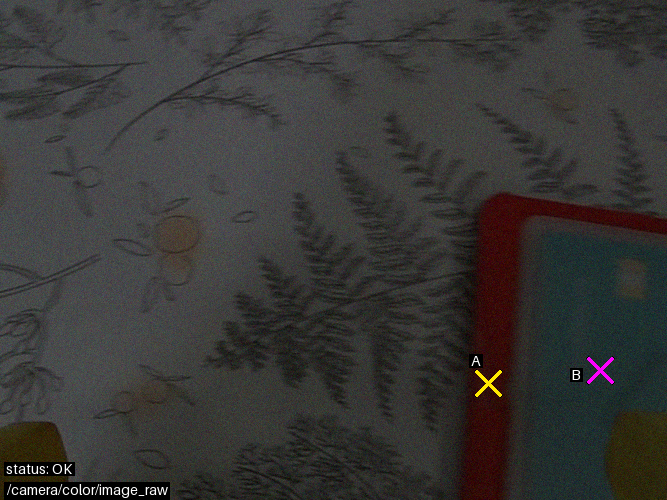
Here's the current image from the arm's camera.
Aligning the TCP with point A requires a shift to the right.
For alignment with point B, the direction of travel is right.
